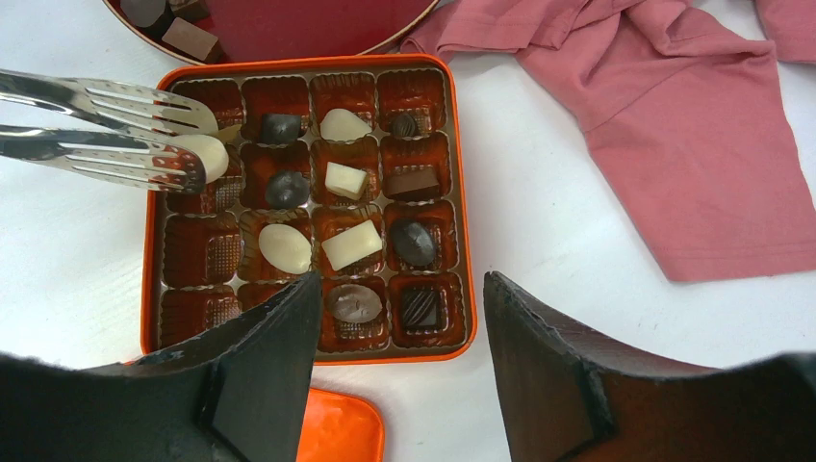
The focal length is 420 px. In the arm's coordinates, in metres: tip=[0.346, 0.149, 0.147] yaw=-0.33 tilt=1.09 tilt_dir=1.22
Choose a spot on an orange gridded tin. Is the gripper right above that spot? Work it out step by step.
Orange gridded tin: pixel (211, 278)
Going straight down, the gripper lands at: (396, 296)
Error right in the image ≈ -0.118 m
Error up in the image ≈ 0.010 m
Image right, in the arm's axes = (cos(yaw), sin(yaw)) = (cos(-0.33), sin(-0.33)) = (0.946, -0.324)
Image up, in the arm's axes = (-sin(yaw), cos(yaw)) = (0.324, 0.946)
Move = error right × image right + error up × image up = -0.118 × (0.946, -0.324) + 0.010 × (0.324, 0.946) = (-0.108, 0.048) m
Target = tip + move = (0.346, 0.149) + (-0.108, 0.048) = (0.238, 0.197) m
Length of the move = √((-0.108)² + 0.048²) = 0.118 m
Lined up (within 0.02 m)? 0.118 ≥ 0.02, so no
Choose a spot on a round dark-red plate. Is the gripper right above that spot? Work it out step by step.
Round dark-red plate: pixel (265, 29)
Going straight down, the gripper lands at: (396, 296)
Error right in the image ≈ -0.101 m
Error up in the image ≈ 0.201 m
Image right, in the arm's axes = (cos(yaw), sin(yaw)) = (cos(-0.33), sin(-0.33)) = (0.946, -0.324)
Image up, in the arm's axes = (-sin(yaw), cos(yaw)) = (0.324, 0.946)
Move = error right × image right + error up × image up = -0.101 × (0.946, -0.324) + 0.201 × (0.324, 0.946) = (-0.030, 0.223) m
Target = tip + move = (0.346, 0.149) + (-0.030, 0.223) = (0.316, 0.372) m
Length of the move = √((-0.030)² + 0.223²) = 0.225 m
Lined up (within 0.02 m)? 0.225 ≥ 0.02, so no
